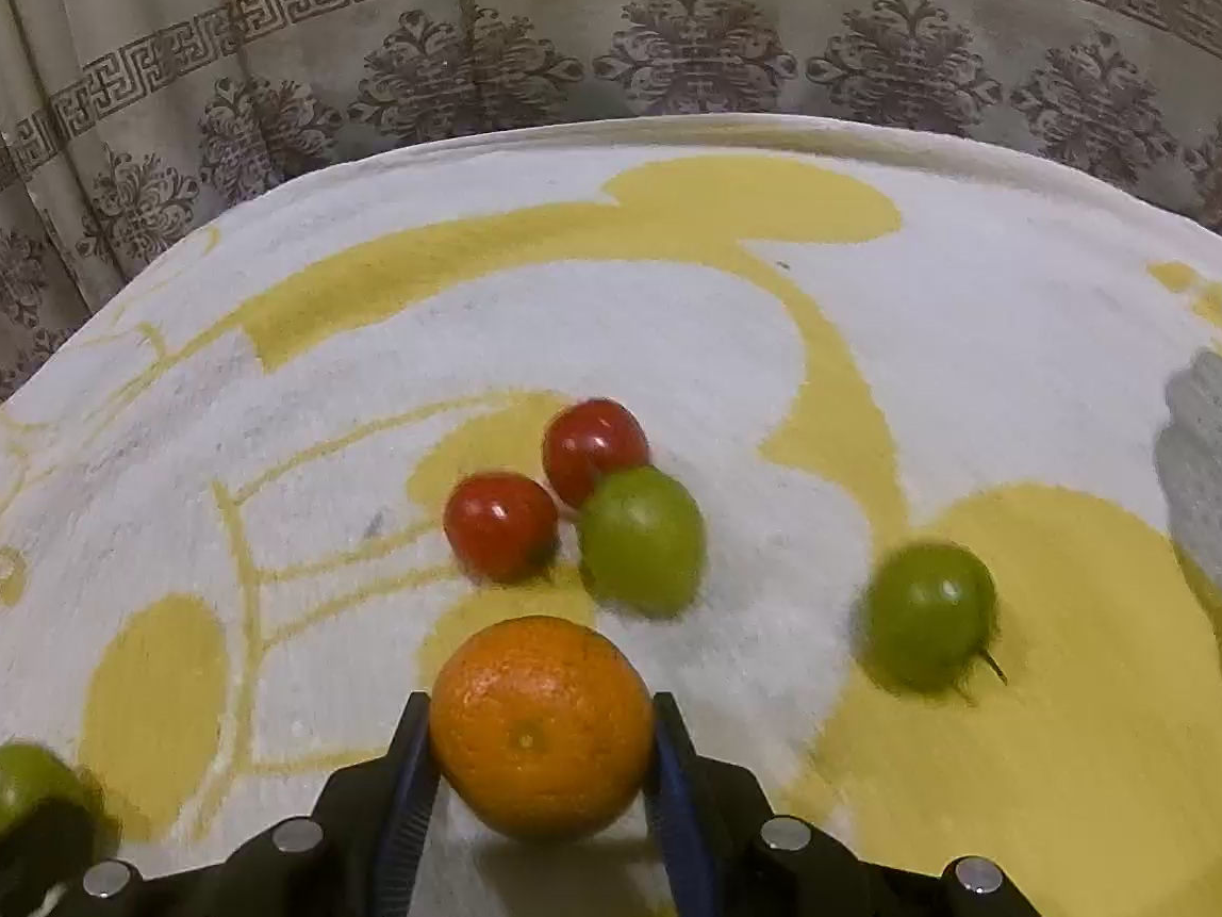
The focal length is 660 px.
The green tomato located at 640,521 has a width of 1.1 inches.
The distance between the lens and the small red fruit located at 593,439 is 6.0 inches.
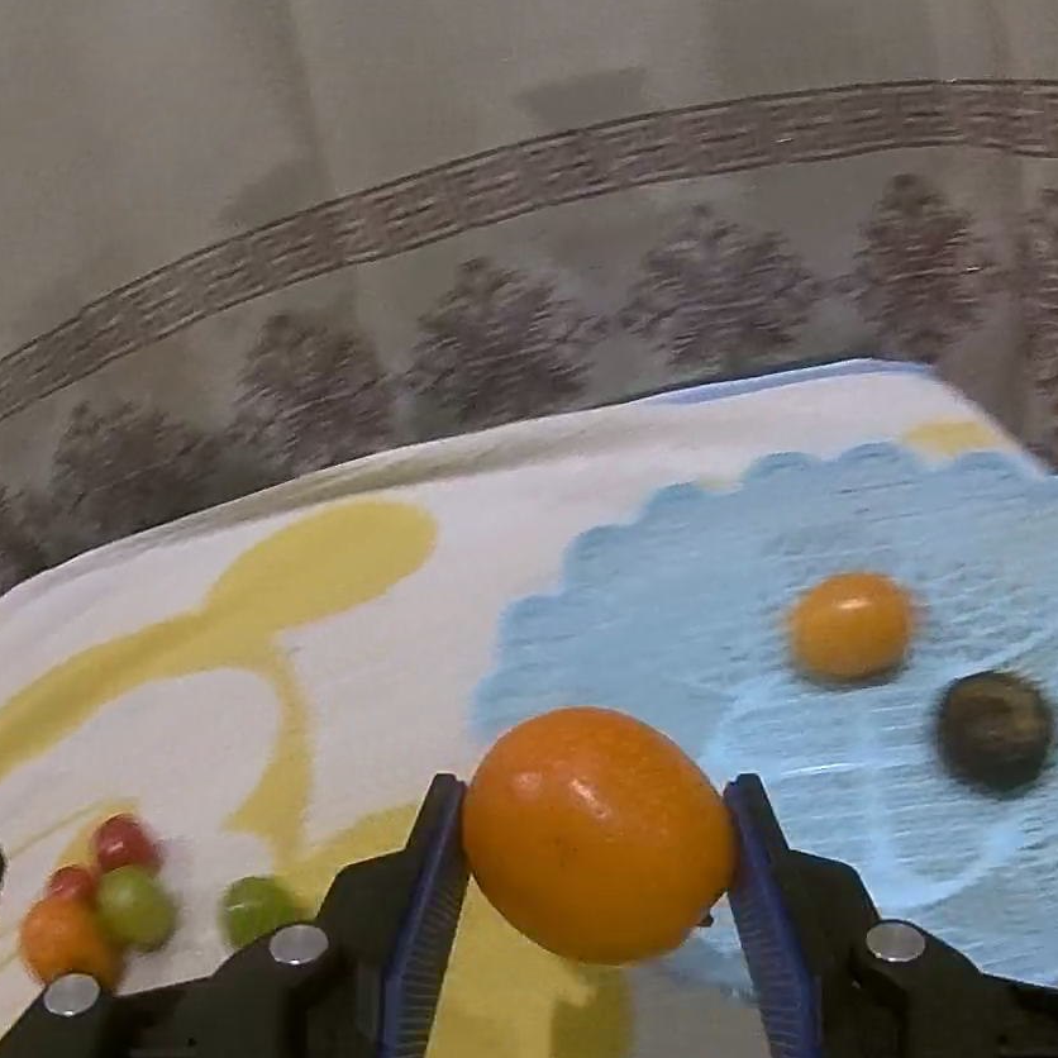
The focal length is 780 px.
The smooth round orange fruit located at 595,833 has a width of 1.5 inches.
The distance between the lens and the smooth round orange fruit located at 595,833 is 4.0 inches.
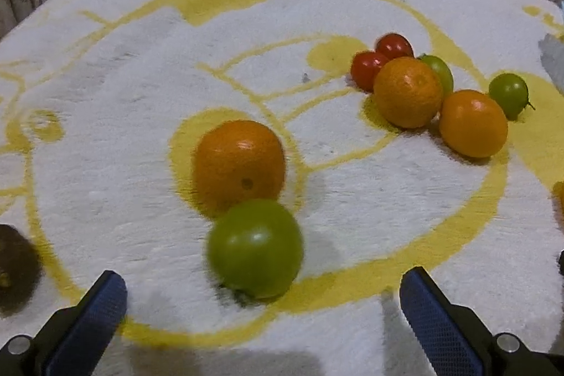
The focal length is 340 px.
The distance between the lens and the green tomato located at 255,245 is 4.2 inches.
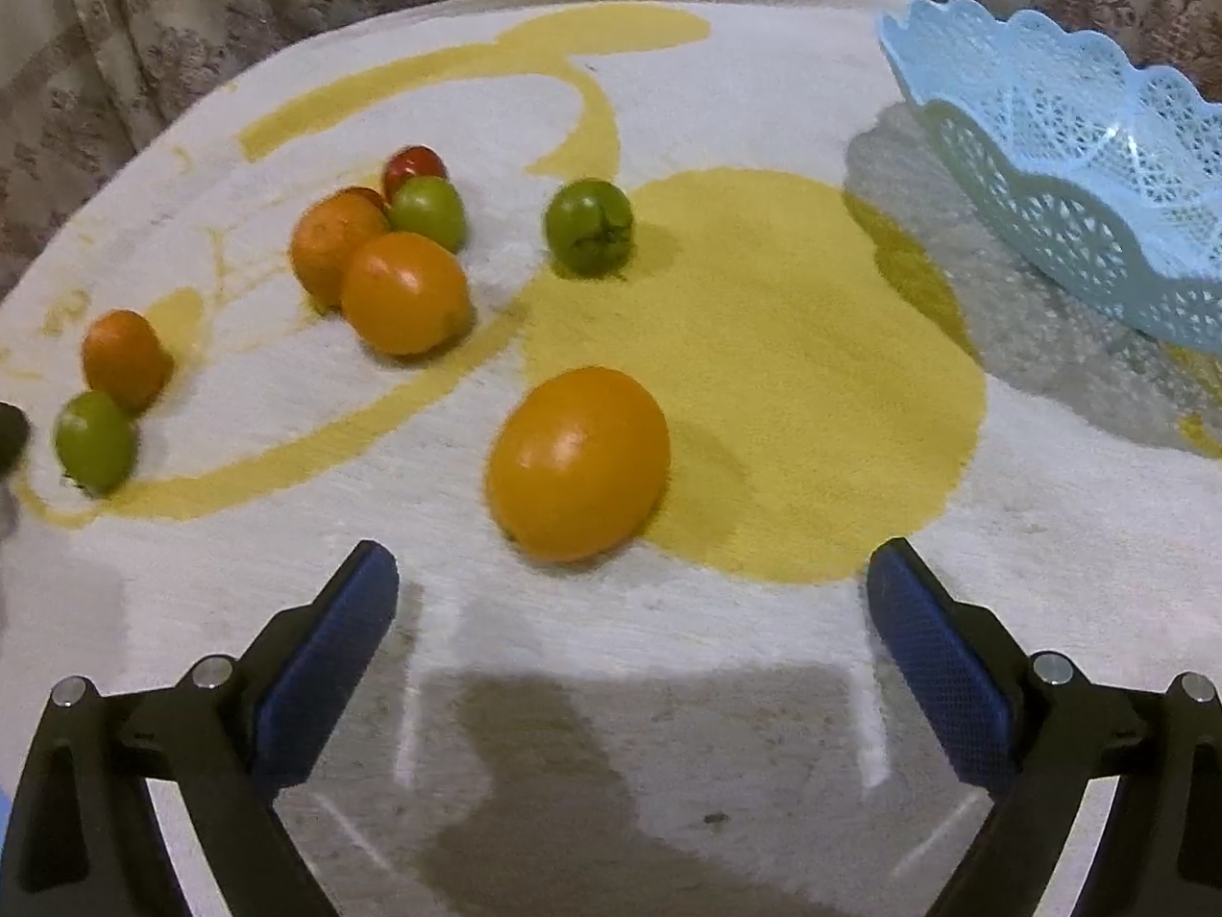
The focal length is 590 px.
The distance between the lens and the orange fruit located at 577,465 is 4.4 inches.
